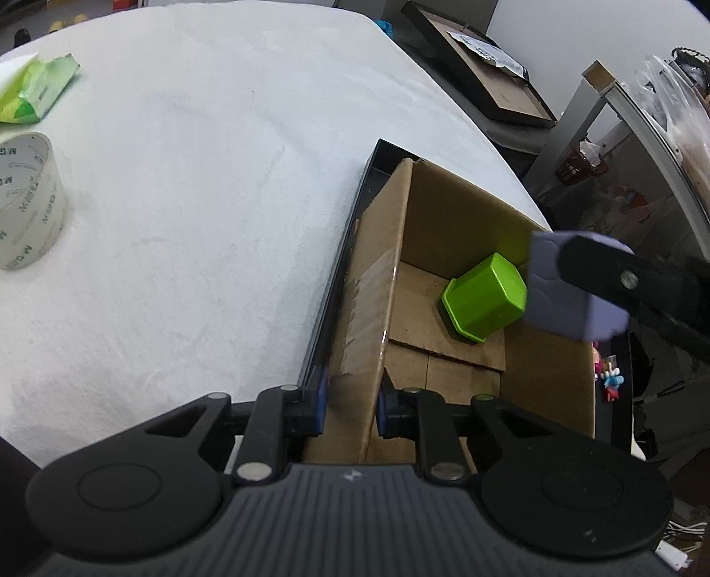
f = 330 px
[request] nearer the camera? the point at (x=286, y=63) or the open cardboard box seen at (x=448, y=213)
[reply] the open cardboard box seen at (x=448, y=213)
[request] At what distance from the camera does the green hexagonal container seen at (x=486, y=302) appear, in inches?
[reply] 9 inches
[request] Give the depth of the point at (x=510, y=353) relative to the camera. Use inches.
[reply] 10 inches
[request] Compute the depth of the white table seen at (x=200, y=178) in camera coordinates. Use inches.
[reply] 9 inches
[request] How far away from the viewer does the point at (x=218, y=40) sit, in inches?
[reply] 12 inches
[request] Please tell me the depth of the point at (x=571, y=110) as seen from the camera. Use inches.
[reply] 14 inches
[request] is the point at (x=313, y=207) more distant from the lens than the point at (x=229, y=288)
Answer yes or no.
[reply] yes
[request] Depth of the point at (x=115, y=146) from the viewer, in inches?
[reply] 8 inches
